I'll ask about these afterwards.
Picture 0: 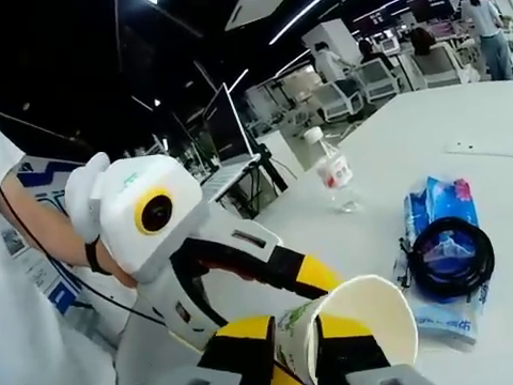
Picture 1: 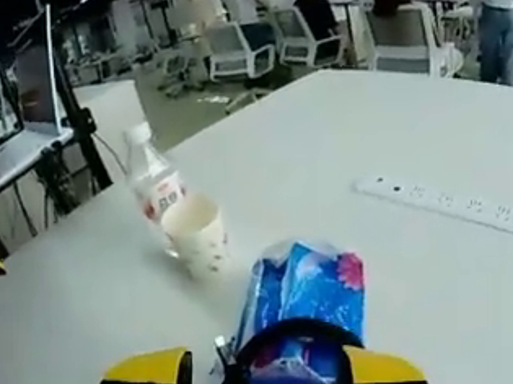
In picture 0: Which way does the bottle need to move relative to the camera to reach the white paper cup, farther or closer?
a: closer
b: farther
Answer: a
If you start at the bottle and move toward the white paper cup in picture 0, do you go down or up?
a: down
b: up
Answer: a
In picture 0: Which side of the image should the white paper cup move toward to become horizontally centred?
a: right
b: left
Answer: b
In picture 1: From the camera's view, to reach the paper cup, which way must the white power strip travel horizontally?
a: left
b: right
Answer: a
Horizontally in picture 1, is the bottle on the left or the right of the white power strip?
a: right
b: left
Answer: b
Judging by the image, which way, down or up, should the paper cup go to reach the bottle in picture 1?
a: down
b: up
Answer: b
